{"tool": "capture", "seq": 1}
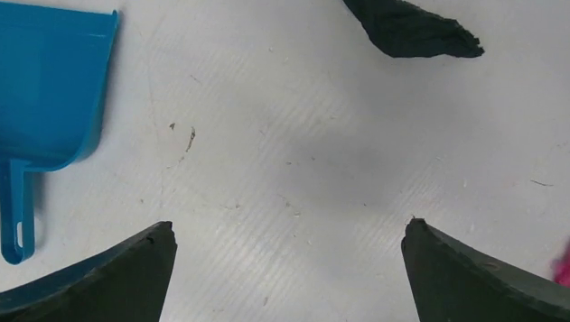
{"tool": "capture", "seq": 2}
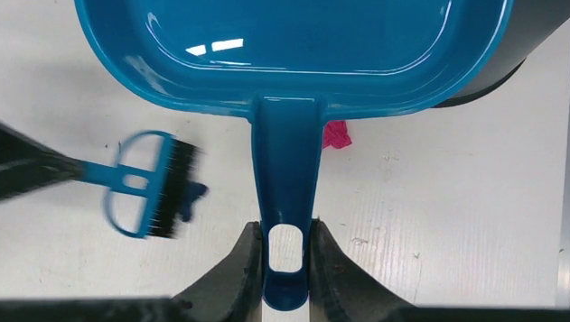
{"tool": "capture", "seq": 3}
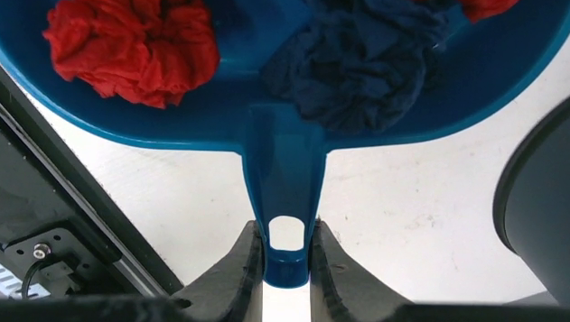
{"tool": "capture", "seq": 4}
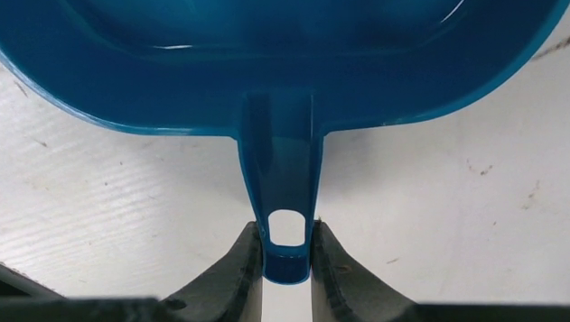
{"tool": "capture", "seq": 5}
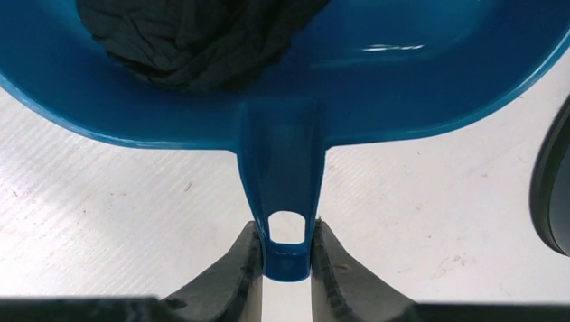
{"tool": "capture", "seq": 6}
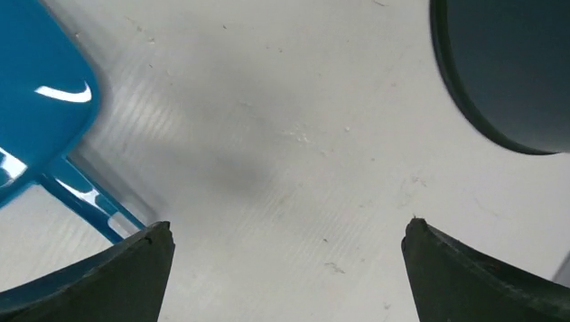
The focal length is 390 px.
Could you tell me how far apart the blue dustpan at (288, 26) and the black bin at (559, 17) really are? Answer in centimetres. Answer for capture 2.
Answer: Approx. 26.9 cm.
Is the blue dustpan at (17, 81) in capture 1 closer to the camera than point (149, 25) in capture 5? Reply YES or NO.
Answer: NO.
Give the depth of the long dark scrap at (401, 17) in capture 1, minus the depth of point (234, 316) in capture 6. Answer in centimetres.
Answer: -5.2 cm.
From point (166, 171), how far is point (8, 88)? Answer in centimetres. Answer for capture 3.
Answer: Approx. 12.5 cm.
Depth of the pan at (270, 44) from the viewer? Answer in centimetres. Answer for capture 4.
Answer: Approx. 10.4 cm.
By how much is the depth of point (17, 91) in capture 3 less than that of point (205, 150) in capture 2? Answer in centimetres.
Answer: 15.6 cm.
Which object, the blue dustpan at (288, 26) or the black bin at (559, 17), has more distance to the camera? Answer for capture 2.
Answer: The black bin.
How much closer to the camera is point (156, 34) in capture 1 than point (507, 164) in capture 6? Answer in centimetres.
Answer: 5.4 cm.
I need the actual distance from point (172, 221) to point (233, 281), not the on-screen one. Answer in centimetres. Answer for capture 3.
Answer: Approx. 28.4 cm.
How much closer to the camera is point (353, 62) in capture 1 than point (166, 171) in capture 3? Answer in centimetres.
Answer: 7.5 cm.
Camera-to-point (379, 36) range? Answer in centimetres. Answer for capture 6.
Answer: Approx. 28.3 cm.
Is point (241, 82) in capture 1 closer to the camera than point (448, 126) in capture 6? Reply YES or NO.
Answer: YES.
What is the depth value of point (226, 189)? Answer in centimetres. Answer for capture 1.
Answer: Approx. 27.4 cm.
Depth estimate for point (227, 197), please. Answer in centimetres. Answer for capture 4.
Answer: Approx. 15.5 cm.
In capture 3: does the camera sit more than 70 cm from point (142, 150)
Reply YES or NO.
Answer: NO.
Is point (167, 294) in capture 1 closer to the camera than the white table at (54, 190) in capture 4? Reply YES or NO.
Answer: NO.
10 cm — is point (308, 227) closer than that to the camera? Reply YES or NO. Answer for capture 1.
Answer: NO.
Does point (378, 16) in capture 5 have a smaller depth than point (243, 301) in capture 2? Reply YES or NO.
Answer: NO.
